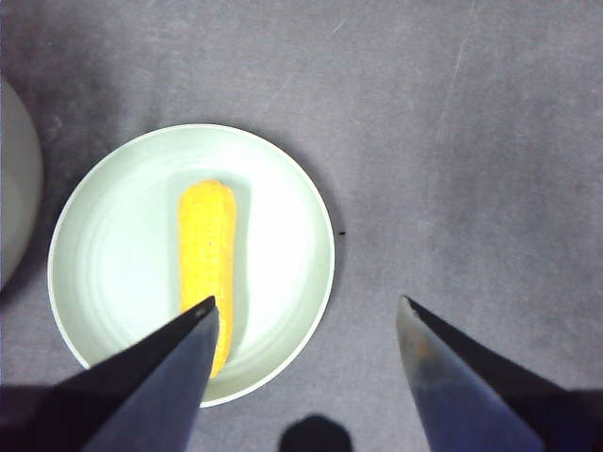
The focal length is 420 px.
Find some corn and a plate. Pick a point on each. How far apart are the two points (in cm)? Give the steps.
Corn: pixel (208, 206), depth: about 29.6 cm
Plate: pixel (114, 278), depth: about 32.1 cm
Offset across the image: about 9.3 cm
Depth offset = 32.1 - 29.6 = 2.5 cm
Distance = sqrt(offset across the image^2 + depth offset^2) = sqrt(9.3^2 + 2.5^2) = 9.6 cm
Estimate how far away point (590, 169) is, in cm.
34.7
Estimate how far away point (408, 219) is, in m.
0.337
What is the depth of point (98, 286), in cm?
31.7
